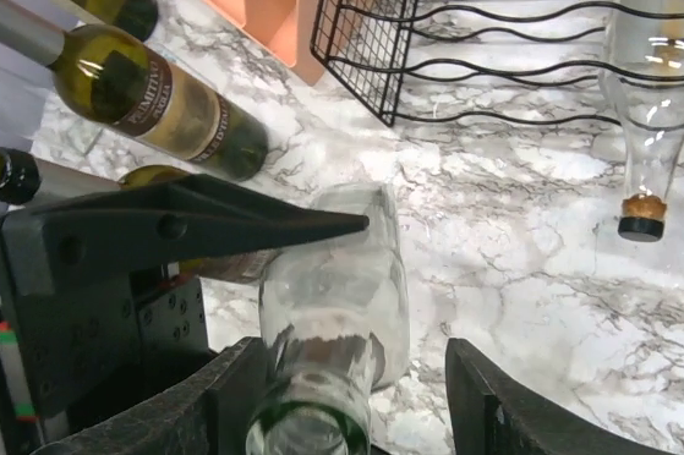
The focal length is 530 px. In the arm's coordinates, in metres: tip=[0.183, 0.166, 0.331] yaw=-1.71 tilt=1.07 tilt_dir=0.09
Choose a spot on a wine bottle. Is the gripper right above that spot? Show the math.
Wine bottle: at (334, 291)
Going straight down, the gripper lands at: (365, 349)
Gap right in the image ≈ -0.018 m
Gap up in the image ≈ 0.020 m
Image right, in the arm's axes = (cos(yaw), sin(yaw)) = (cos(-1.71), sin(-1.71)) = (-0.139, -0.990)
Image up, in the arm's axes = (-sin(yaw), cos(yaw)) = (0.990, -0.139)
Move = gap right * image right + gap up * image up = -0.018 * (-0.139, -0.990) + 0.020 * (0.990, -0.139) = (0.022, 0.015) m
New position = tip + move = (0.183, 0.166) + (0.022, 0.015) = (0.205, 0.181) m
Length of the move = sqrt(0.022^2 + 0.015^2) = 0.027 m
Lined up (within 0.02 m)? 0.027 >= 0.02, so no
